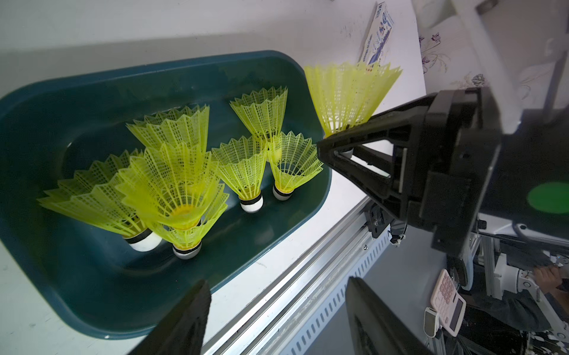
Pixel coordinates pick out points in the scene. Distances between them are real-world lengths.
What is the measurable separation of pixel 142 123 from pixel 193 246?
0.353 feet

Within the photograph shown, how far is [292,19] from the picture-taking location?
0.275 m

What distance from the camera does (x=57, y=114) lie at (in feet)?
0.439

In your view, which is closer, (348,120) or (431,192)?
(431,192)

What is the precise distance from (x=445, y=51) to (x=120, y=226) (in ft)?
2.430

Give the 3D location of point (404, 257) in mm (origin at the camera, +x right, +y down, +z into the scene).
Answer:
(302, 189, 486)

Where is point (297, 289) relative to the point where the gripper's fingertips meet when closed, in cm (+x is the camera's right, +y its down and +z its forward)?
(2.5, 11.2, 20.5)

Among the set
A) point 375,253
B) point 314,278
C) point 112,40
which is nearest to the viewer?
point 112,40

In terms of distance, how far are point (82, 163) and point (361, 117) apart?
0.223 meters

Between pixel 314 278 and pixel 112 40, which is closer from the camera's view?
pixel 112 40

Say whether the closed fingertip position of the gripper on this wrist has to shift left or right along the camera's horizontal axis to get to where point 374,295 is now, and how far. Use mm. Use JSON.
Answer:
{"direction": "right", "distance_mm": 37}

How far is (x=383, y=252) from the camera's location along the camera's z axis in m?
0.430

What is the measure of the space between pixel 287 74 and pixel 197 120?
100 millimetres

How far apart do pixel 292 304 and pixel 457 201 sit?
27.1 centimetres

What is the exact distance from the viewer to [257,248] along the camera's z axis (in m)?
0.187

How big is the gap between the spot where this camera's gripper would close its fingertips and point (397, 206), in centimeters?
9.5

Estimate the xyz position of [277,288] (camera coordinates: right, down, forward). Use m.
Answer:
(-0.005, 0.149, 0.280)

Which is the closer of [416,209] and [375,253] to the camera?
[416,209]

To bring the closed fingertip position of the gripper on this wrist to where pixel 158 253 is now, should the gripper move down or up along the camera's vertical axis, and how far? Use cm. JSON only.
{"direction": "down", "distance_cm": 2.1}

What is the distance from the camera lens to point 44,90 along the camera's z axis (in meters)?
0.109

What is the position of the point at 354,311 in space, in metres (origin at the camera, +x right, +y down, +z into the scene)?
(0.033, 0.058, 0.091)

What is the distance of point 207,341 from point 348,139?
258mm

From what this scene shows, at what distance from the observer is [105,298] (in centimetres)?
14.0

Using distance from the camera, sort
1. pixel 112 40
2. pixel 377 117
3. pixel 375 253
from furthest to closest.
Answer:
pixel 375 253
pixel 112 40
pixel 377 117

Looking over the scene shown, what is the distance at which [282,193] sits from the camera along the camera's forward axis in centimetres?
24.3

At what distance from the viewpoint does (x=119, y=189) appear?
0.129 m

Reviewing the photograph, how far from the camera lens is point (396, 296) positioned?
471 mm
